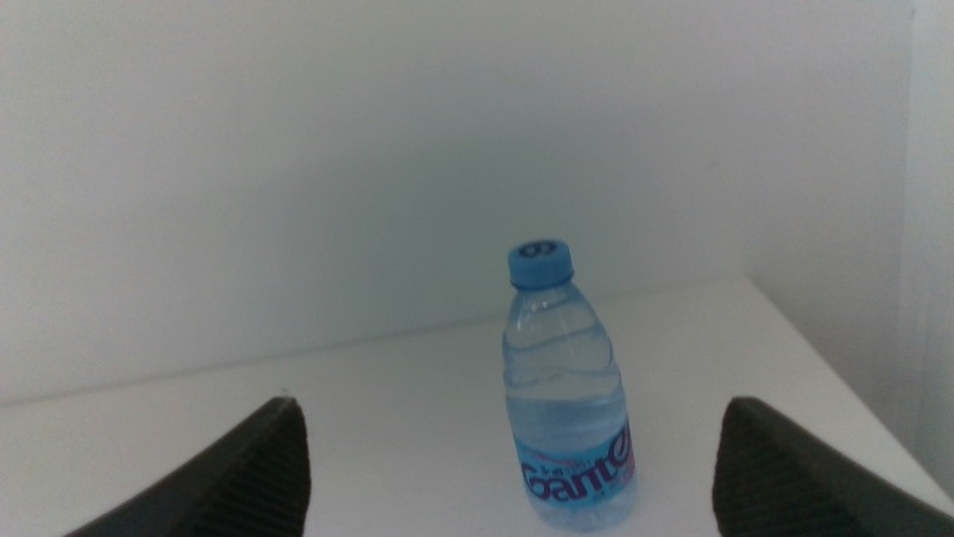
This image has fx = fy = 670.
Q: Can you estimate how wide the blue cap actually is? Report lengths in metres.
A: 0.031
